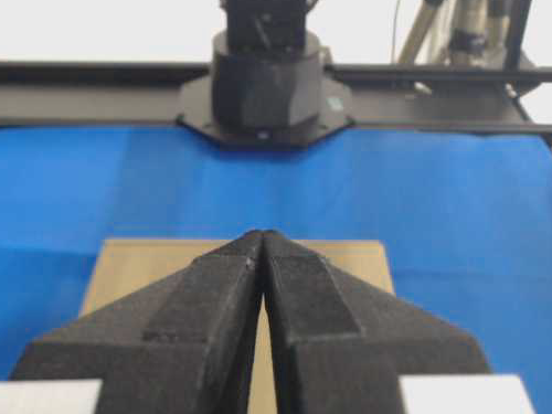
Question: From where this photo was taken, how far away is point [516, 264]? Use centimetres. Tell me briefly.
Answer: The camera is 62.6 centimetres from point [516, 264].

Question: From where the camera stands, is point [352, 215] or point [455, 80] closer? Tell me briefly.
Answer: Point [352, 215] is closer.

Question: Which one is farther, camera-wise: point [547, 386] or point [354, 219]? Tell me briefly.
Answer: Point [354, 219] is farther.

